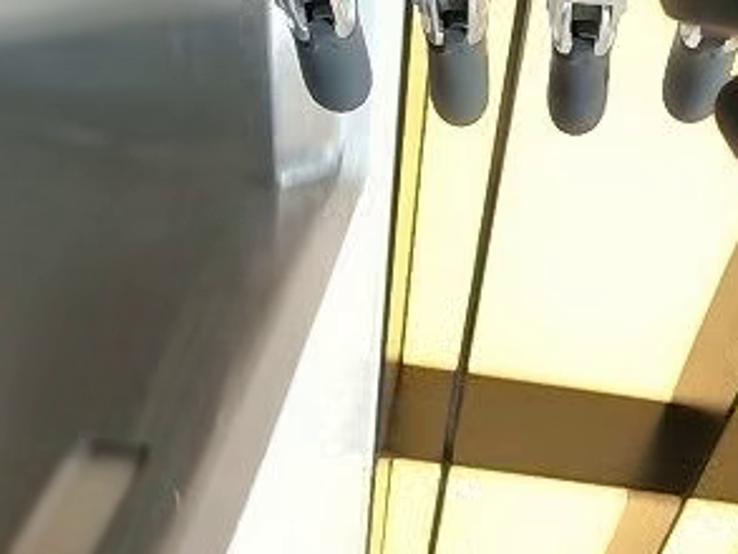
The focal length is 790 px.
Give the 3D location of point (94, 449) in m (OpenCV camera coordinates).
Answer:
(-0.098, 0.064, 0.307)

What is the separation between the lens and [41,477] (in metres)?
0.30

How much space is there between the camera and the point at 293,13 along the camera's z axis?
0.15 meters

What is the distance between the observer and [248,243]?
413 mm

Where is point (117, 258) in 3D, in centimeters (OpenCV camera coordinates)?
(-11.5, -0.8, 39.5)

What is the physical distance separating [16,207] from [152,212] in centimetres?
6.1

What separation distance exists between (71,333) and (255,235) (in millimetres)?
101

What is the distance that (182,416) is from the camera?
0.32m

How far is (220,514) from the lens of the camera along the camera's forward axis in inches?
11.16

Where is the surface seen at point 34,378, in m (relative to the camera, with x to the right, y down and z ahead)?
(-0.129, 0.041, 0.335)

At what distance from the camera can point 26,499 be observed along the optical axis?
29.0cm

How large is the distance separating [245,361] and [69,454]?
0.07 metres

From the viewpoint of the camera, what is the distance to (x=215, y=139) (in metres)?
0.45

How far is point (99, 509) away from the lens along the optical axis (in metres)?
0.28

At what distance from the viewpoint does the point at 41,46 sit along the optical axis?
0.45m
